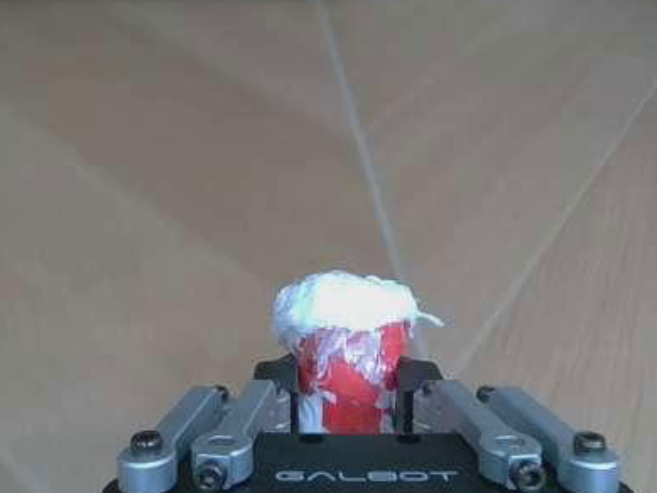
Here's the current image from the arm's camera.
**Which is nearest the camera out of the surface at [608, 66] and the surface at [5, 51]?
Options: the surface at [5, 51] | the surface at [608, 66]**
the surface at [5, 51]

